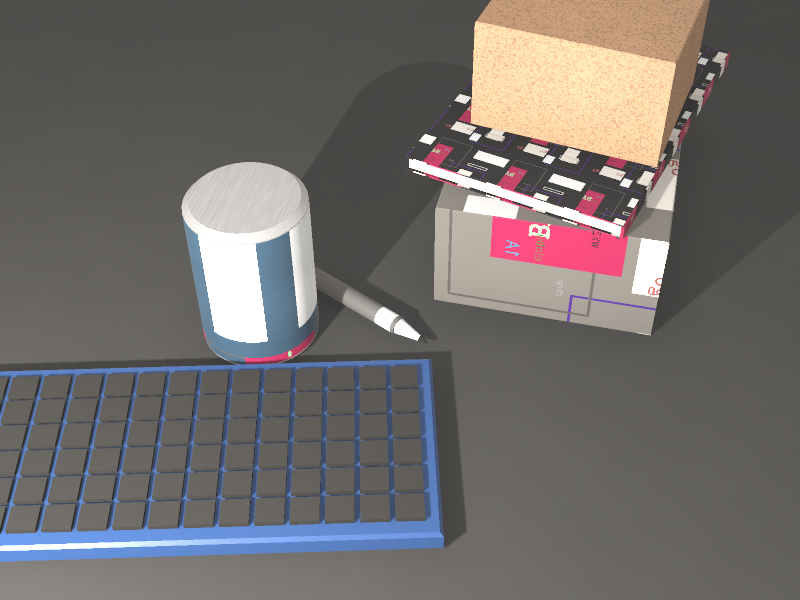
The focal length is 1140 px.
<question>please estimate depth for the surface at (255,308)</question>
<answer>I'd say 67.7 cm.</answer>
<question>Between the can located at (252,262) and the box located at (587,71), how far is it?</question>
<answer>Around 23.1 cm, point to point.</answer>
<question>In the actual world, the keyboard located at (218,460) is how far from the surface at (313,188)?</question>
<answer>Best guess: 26.8 cm.</answer>
